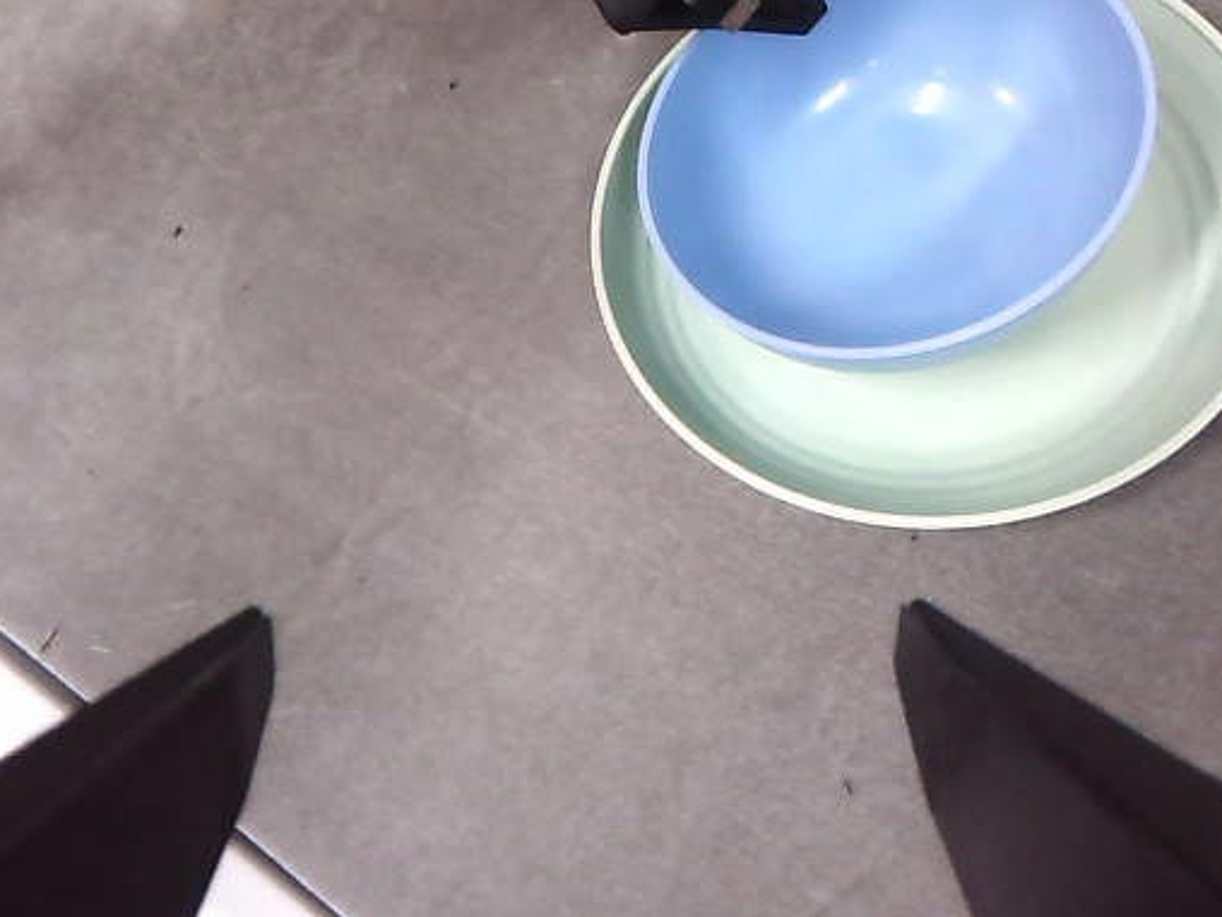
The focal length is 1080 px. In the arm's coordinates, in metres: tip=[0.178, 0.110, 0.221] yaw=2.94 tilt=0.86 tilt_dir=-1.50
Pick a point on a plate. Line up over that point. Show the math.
Plate: pixel (1095, 410)
Going straight down, the gripper lands at: (797, 799)
Offset right in the image ~ 0.093 m
Offset up in the image ~ 0.103 m
Image right, in the arm's axes = (cos(yaw), sin(yaw)) = (cos(2.94), sin(2.94)) = (-0.980, 0.200)
Image up, in the arm's axes = (-sin(yaw), cos(yaw)) = (-0.200, -0.980)
Move = offset right * image right + offset up * image up = 0.093 * (-0.980, 0.200) + 0.103 * (-0.200, -0.980) = (-0.112, -0.082) m
Target = tip + move = (0.178, 0.110) + (-0.112, -0.082) = (0.066, 0.028) m
Length of the move = sqrt((-0.112)**2 + (-0.082)**2) = 0.139 m
Lined up to begin with (within 0.02 m)? 0.139 >= 0.02, so no
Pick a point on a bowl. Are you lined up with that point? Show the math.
Bowl: pixel (900, 133)
Going straight down, the gripper lands at: (797, 799)
Offset right in the image ~ 0.050 m
Offset up in the image ~ 0.199 m
Image right, in the arm's axes = (cos(yaw), sin(yaw)) = (cos(2.94), sin(2.94)) = (-0.980, 0.200)
Image up, in the arm's axes = (-sin(yaw), cos(yaw)) = (-0.200, -0.980)
Move = offset right * image right + offset up * image up = 0.050 * (-0.980, 0.200) + 0.199 * (-0.200, -0.980) = (-0.089, -0.185) m
Target = tip + move = (0.178, 0.110) + (-0.089, -0.185) = (0.089, -0.075) m
Length of the move = sqrt((-0.089)**2 + (-0.185)**2) = 0.205 m
Lined up (within 0.02 m)? 0.205 >= 0.02, so no
